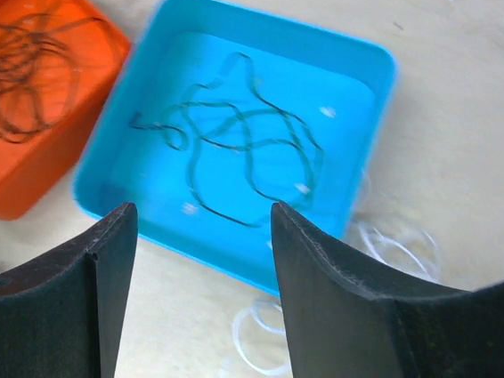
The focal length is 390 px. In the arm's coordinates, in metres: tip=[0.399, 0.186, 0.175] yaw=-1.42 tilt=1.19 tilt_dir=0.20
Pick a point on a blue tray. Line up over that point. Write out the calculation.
Blue tray: at (220, 44)
Where the gripper would land: (233, 248)
Offset right in the picture ≈ -0.007 m
Offset up in the picture ≈ 0.177 m
Picture right, in the arm's axes = (cos(yaw), sin(yaw)) = (cos(-1.42), sin(-1.42)) = (0.150, -0.989)
Picture up, in the arm's axes = (-sin(yaw), cos(yaw)) = (0.989, 0.150)
Move = offset right × picture right + offset up × picture up = -0.007 × (0.150, -0.989) + 0.177 × (0.989, 0.150) = (0.174, 0.033) m
New position = tip + move = (0.399, 0.186) + (0.174, 0.033) = (0.573, 0.219) m
Distance to move = √(0.174² + 0.033²) = 0.177 m
Lined up before moving (within 0.02 m)? 0.177 ≥ 0.02, so no
